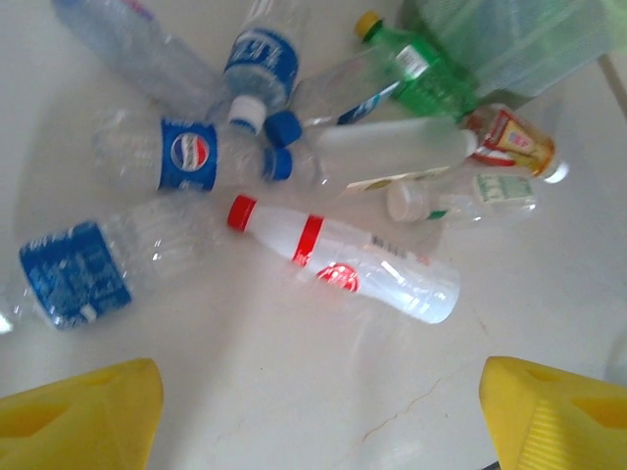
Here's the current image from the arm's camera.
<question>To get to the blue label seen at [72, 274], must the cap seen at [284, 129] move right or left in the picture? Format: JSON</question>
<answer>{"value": "left"}</answer>
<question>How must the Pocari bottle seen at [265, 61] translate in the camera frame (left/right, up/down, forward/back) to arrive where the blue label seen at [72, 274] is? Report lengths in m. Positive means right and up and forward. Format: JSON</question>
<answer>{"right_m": -0.104, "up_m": -0.172, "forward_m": -0.097}</answer>
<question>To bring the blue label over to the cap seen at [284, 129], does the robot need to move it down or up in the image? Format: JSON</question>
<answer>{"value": "up"}</answer>
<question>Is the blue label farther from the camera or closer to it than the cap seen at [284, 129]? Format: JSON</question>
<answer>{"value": "closer"}</answer>
